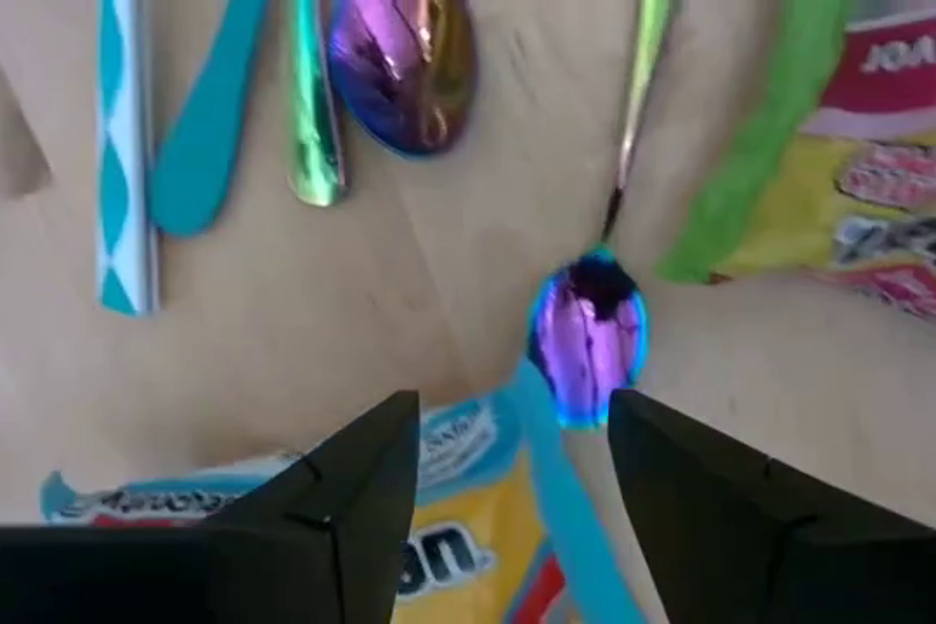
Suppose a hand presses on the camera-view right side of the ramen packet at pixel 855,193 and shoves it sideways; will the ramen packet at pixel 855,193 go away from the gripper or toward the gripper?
toward the gripper
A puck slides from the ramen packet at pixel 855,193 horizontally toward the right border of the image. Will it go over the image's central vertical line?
no
